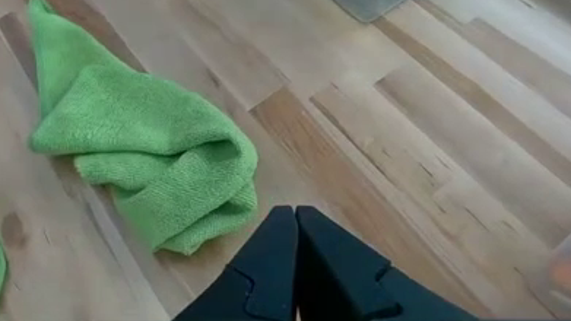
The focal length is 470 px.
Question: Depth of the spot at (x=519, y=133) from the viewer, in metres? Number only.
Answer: 0.355

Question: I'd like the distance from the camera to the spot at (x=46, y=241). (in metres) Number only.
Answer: 0.337

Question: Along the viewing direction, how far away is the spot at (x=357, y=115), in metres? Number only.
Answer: 0.370

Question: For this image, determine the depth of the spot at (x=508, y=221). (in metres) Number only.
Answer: 0.326

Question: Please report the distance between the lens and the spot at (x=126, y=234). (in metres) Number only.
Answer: 0.336

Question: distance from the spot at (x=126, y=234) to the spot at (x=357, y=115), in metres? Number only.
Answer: 0.194

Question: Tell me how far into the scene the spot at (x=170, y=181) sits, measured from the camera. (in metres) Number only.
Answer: 0.307

